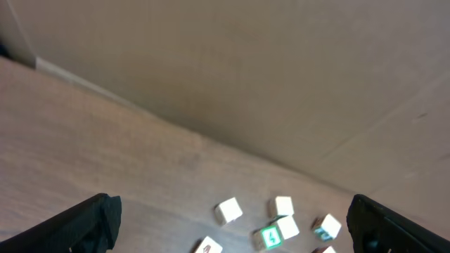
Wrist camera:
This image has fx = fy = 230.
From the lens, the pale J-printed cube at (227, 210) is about 36.8 cm away.
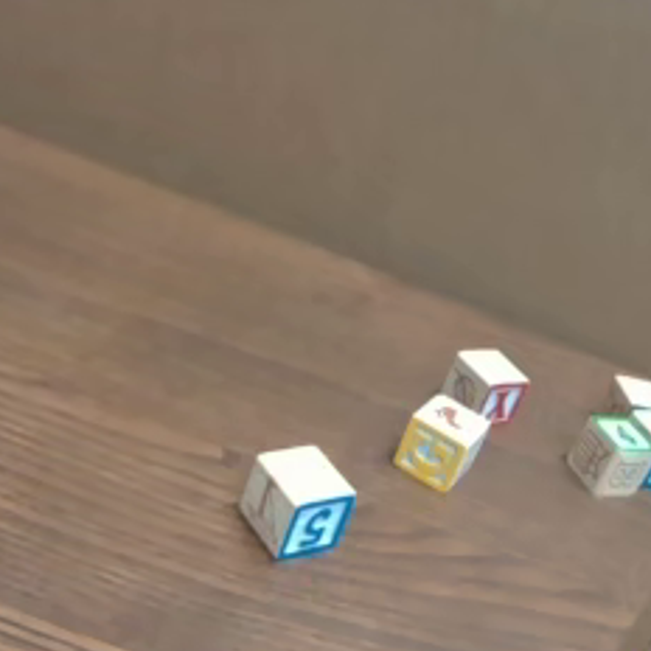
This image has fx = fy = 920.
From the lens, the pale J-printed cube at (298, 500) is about 33.9 cm away.
